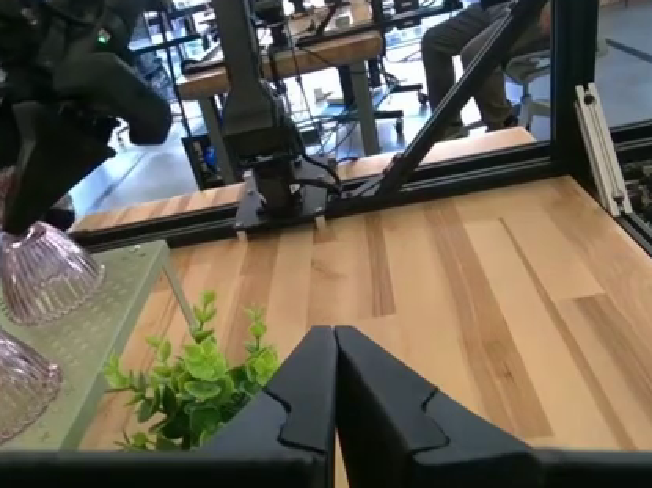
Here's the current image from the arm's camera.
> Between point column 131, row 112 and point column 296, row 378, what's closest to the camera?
Point column 296, row 378
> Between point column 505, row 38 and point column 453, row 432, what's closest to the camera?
Point column 453, row 432
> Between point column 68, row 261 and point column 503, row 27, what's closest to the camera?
Point column 68, row 261
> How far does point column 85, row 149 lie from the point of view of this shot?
0.311 meters
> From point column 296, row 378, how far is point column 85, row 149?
0.287 meters
